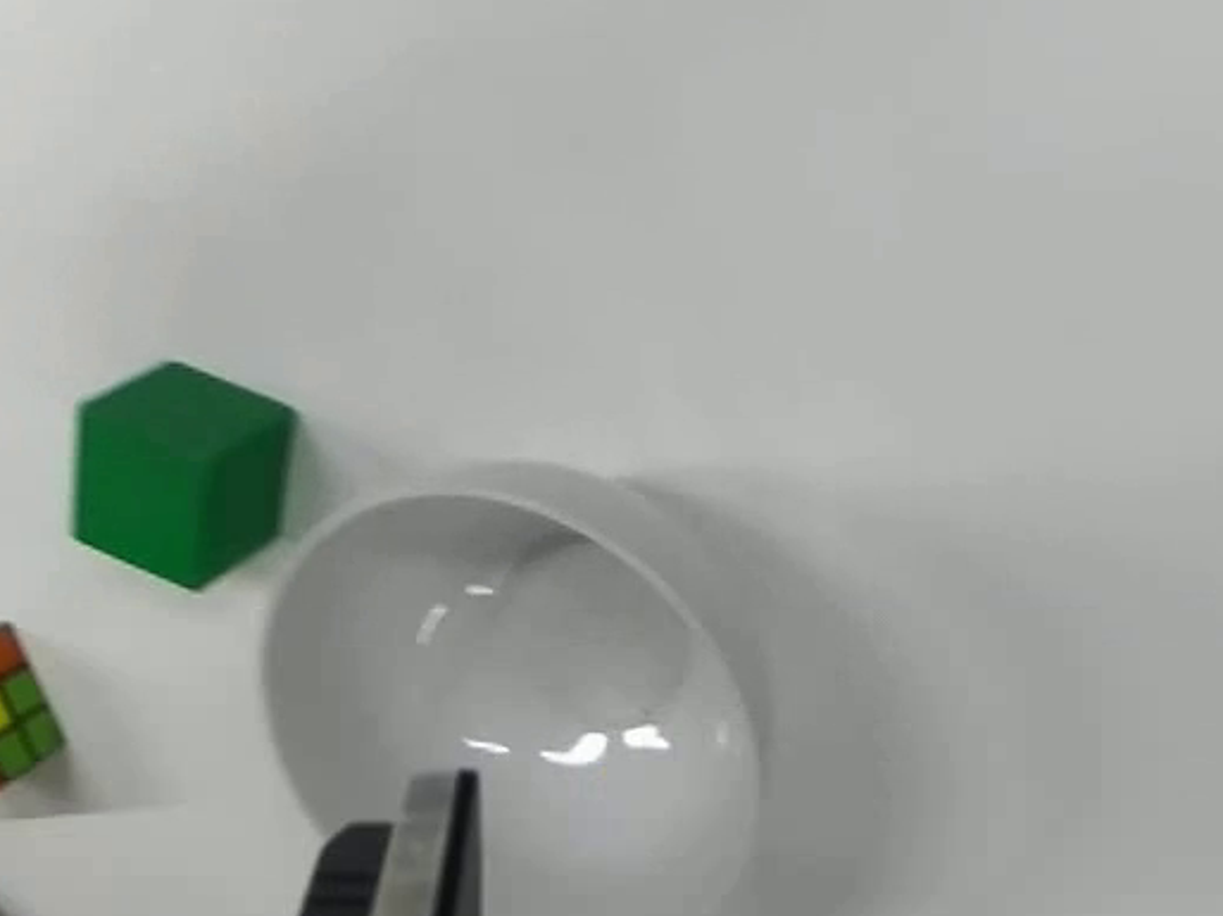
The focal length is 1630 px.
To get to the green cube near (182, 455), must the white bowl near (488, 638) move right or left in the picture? left
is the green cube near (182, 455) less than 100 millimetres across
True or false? true
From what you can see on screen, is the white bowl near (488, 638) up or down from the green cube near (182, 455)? down
